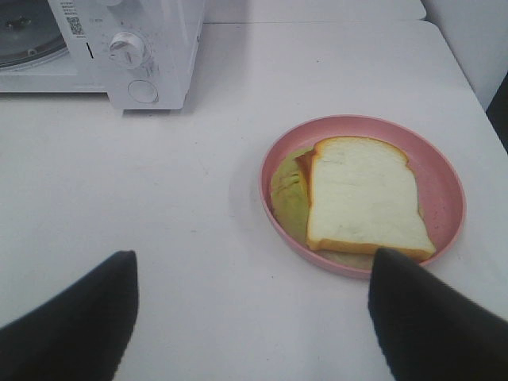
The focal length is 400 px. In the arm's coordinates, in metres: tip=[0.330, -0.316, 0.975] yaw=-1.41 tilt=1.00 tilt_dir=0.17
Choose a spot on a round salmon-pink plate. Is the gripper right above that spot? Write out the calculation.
Round salmon-pink plate: at (444, 170)
Spot straight below the gripper: below the image
Offset right in the image ≈ 0.213 m
Offset up in the image ≈ 0.212 m
Image right, in the arm's axes = (cos(yaw), sin(yaw)) = (cos(-1.41), sin(-1.41)) = (0.160, -0.987)
Image up, in the arm's axes = (-sin(yaw), cos(yaw)) = (0.987, 0.160)
Move = offset right * image right + offset up * image up = 0.213 * (0.160, -0.987) + 0.212 * (0.987, 0.160) = (0.243, -0.176) m
Target = tip + move = (0.330, -0.316) + (0.243, -0.176) = (0.573, -0.492) m
Distance to move = sqrt(0.243^2 + (-0.176)^2) = 0.300 m
Lined up (within 0.02 m)? 0.300 >= 0.02, so no
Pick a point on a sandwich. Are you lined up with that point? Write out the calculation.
Sandwich: at (361, 194)
Spot straight below the gripper: below the image
Offset right in the image ≈ 0.107 m
Offset up in the image ≈ 0.162 m
Image right, in the arm's axes = (cos(yaw), sin(yaw)) = (cos(-1.41), sin(-1.41)) = (0.160, -0.987)
Image up, in the arm's axes = (-sin(yaw), cos(yaw)) = (0.987, 0.160)
Move = offset right * image right + offset up * image up = 0.107 * (0.160, -0.987) + 0.162 * (0.987, 0.160) = (0.177, -0.080) m
Target = tip + move = (0.330, -0.316) + (0.177, -0.080) = (0.507, -0.396) m
Distance to move = sqrt(0.177^2 + (-0.080)^2) = 0.194 m
Lined up (within 0.02 m)? 0.194 >= 0.02, so no
